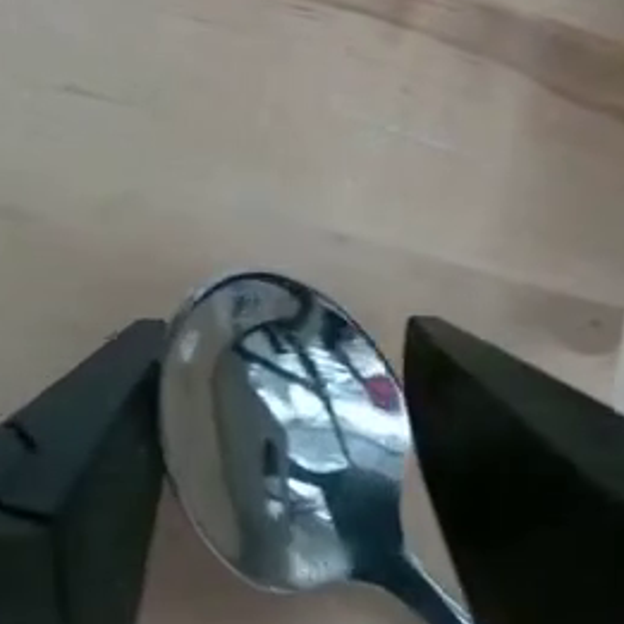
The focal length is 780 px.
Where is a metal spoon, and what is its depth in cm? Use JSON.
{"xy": [280, 431], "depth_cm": 9.7}
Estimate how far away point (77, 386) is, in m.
0.083
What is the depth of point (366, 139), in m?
0.120
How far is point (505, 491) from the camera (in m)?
0.077
